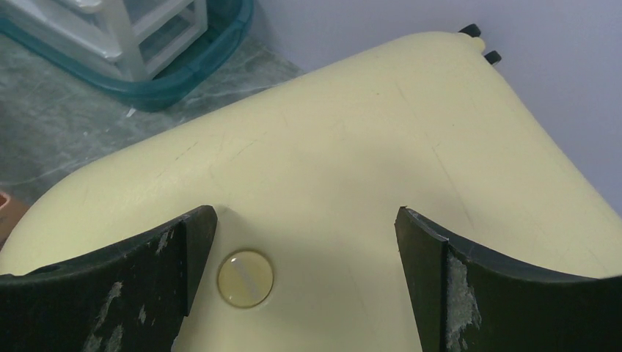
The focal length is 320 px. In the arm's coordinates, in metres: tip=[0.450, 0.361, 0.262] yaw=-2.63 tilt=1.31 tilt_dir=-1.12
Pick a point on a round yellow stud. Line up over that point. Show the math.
Round yellow stud: at (245, 277)
Spot straight below the gripper: (298, 224)
Error right in the image ~ -0.024 m
Error up in the image ~ -0.028 m
Image right, in the arm's axes = (cos(yaw), sin(yaw)) = (cos(-2.63), sin(-2.63)) = (-0.872, -0.490)
Image up, in the arm's axes = (-sin(yaw), cos(yaw)) = (0.490, -0.872)
Move = error right * image right + error up * image up = -0.024 * (-0.872, -0.490) + (-0.028) * (0.490, -0.872) = (0.007, 0.036) m
Goal = tip + move = (0.450, 0.361) + (0.007, 0.036) = (0.457, 0.397) m
Distance to move = sqrt(0.007**2 + 0.036**2) = 0.037 m
Lined up to begin with (within 0.02 m)? 0.037 >= 0.02, so no
